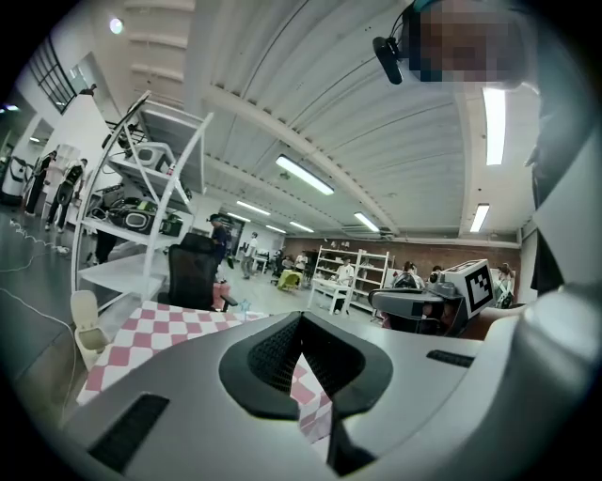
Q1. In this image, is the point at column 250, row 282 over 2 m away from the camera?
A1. yes

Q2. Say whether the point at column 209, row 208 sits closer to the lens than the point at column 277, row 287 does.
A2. no

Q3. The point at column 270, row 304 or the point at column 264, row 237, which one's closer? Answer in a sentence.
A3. The nearer to the camera, of the point at column 264, row 237 and the point at column 270, row 304, is the point at column 270, row 304.

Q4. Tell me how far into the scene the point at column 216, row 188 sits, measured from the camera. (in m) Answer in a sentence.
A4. The scene depth at the point at column 216, row 188 is 4.63 m.

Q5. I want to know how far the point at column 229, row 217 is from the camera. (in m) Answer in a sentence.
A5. The distance between the lens and the point at column 229, row 217 is 5.18 m.

